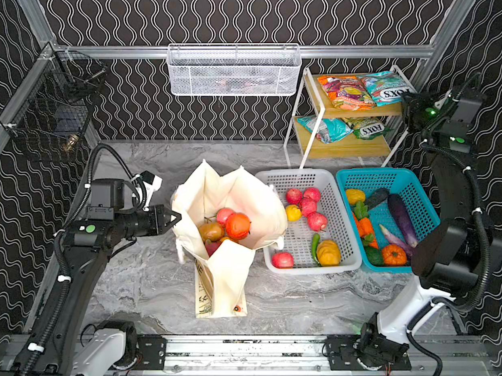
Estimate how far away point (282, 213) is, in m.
0.767
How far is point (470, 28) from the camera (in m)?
0.833
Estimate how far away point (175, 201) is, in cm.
75.9
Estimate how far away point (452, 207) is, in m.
0.517
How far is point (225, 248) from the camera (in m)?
0.644
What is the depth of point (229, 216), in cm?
92.0
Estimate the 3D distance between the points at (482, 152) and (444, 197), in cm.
33.2
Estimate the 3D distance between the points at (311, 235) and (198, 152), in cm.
53.4
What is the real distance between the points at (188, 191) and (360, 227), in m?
0.566
